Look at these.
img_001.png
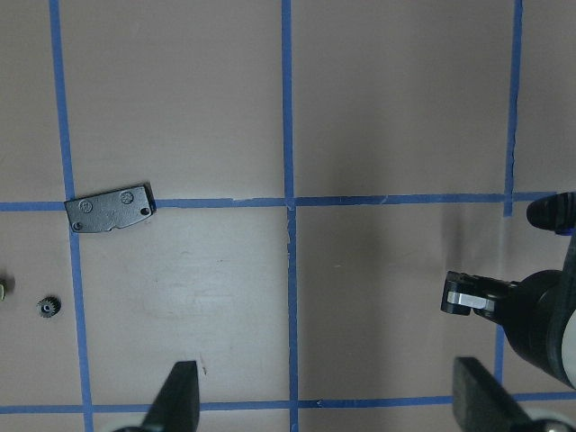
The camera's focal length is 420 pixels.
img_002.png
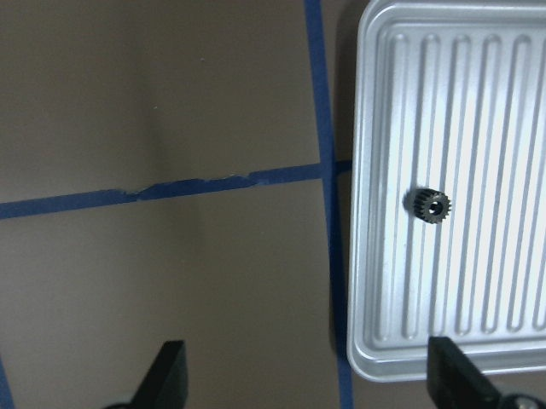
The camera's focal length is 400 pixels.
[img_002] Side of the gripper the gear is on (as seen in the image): right
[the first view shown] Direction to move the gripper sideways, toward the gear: left.
